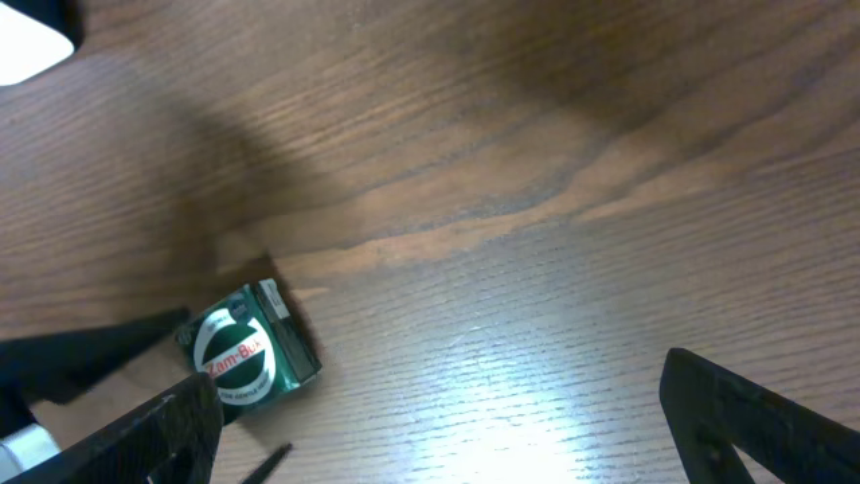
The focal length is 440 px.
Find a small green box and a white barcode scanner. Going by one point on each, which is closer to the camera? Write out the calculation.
Small green box: pixel (243, 343), depth ≈ 24.1 cm
White barcode scanner: pixel (40, 22), depth ≈ 26.5 cm
Comparison: 24.1 < 26.5
Closer: small green box
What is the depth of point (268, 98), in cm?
25.3
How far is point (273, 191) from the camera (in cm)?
25.6
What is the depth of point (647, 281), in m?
0.201
